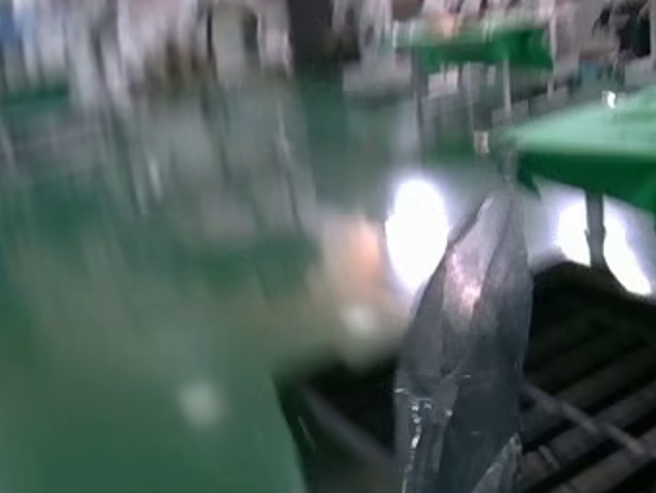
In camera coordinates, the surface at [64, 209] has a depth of 186.1 inches.
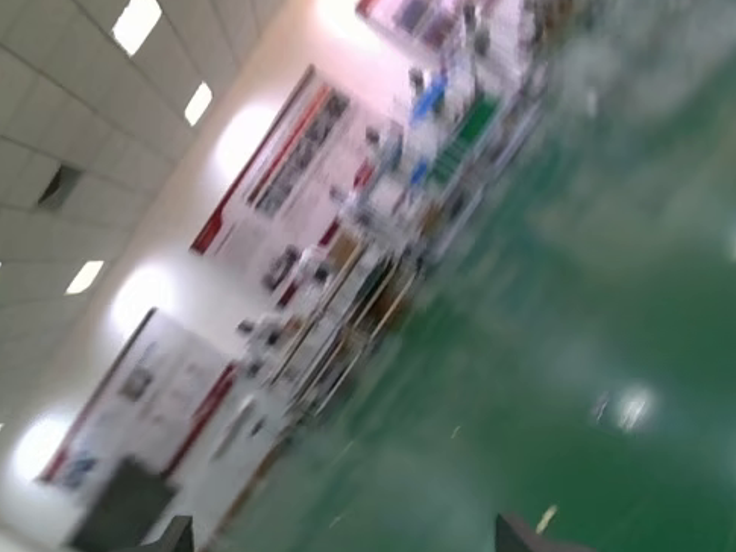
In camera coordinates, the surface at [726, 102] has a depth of 116.4 inches.
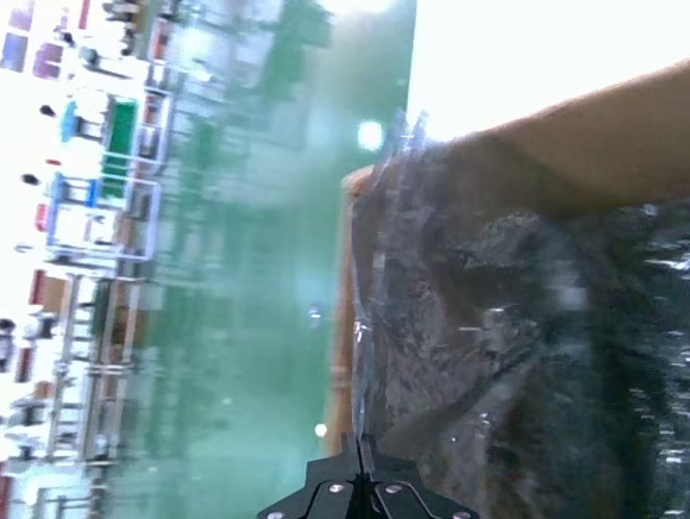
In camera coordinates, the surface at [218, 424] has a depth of 129.1 inches.
